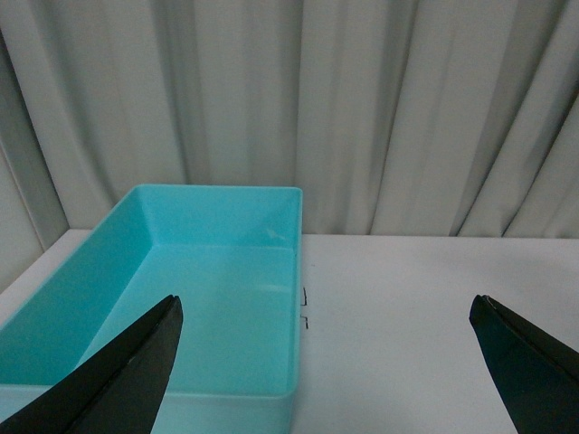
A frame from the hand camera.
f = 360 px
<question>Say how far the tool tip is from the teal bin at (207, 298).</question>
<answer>about 0.385 meters</answer>
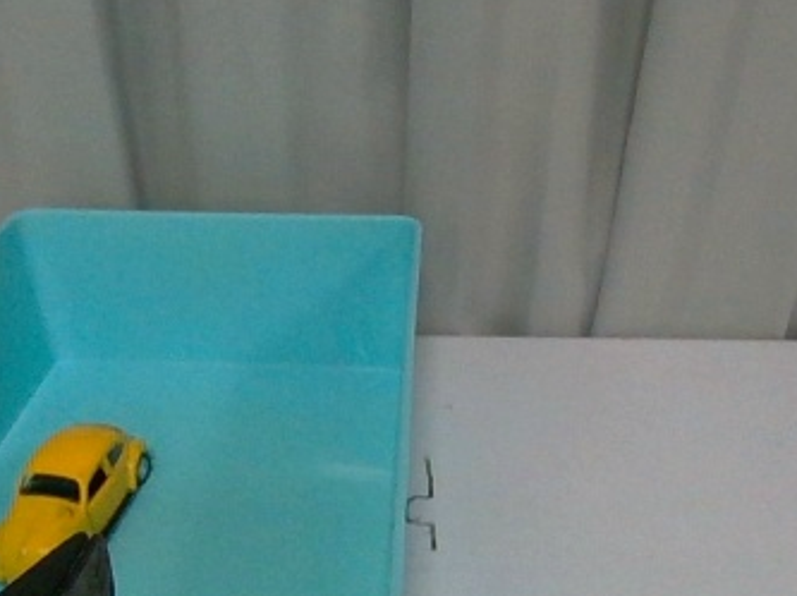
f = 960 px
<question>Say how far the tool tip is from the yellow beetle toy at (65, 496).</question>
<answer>about 0.354 meters</answer>
